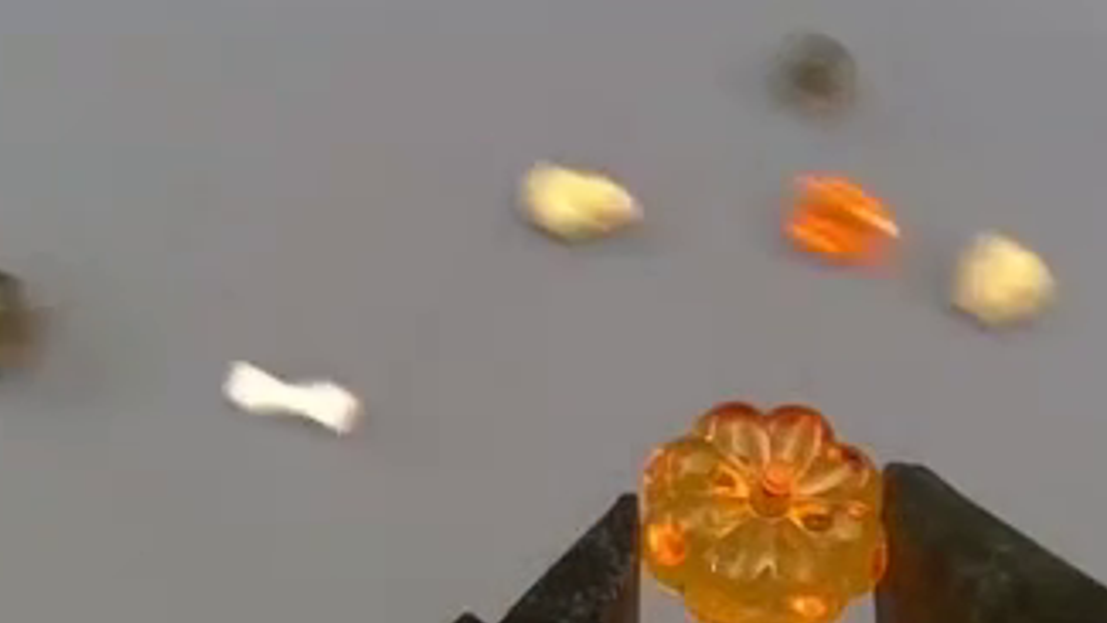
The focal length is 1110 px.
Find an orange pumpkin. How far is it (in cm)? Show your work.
Pixel: (757, 519)
Endpoints: (645, 522), (880, 522)
Apparent span = 880 - 645 = 235 px
Actual span: about 2.0 cm
Depth = focal length * actual span / apparent span = 1110 * 2.0 / 235 = 9.4 cm
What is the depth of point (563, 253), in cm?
27.7
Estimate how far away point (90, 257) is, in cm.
25.9
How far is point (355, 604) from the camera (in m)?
0.209
